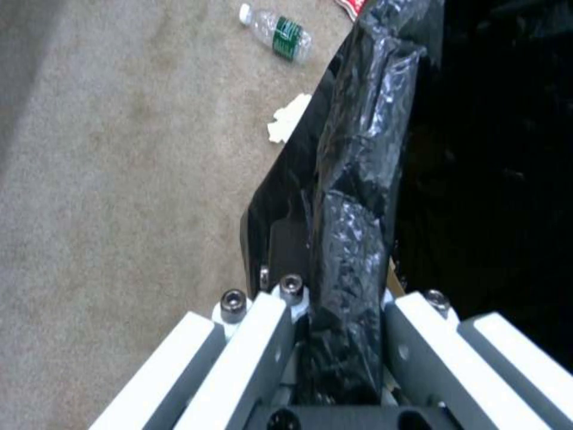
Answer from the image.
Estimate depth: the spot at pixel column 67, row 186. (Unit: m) 0.483 m
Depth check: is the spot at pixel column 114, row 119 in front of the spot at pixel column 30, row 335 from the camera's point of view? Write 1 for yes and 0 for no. 0
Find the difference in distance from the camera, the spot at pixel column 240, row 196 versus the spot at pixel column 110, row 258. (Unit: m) 0.088 m
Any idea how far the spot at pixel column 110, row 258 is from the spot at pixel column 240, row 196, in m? 0.230 m
